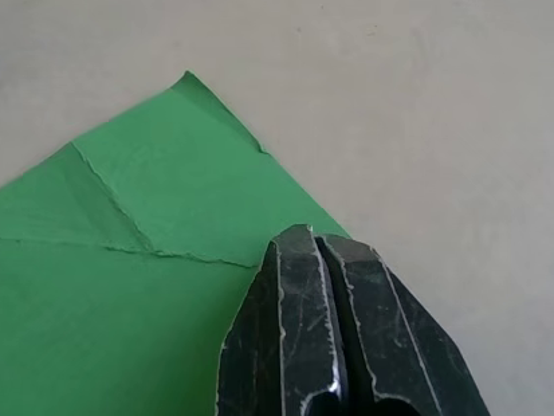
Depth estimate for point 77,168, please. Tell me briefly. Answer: 12.0cm.
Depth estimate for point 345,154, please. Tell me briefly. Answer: 12.4cm.
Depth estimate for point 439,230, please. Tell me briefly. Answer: 11.2cm.
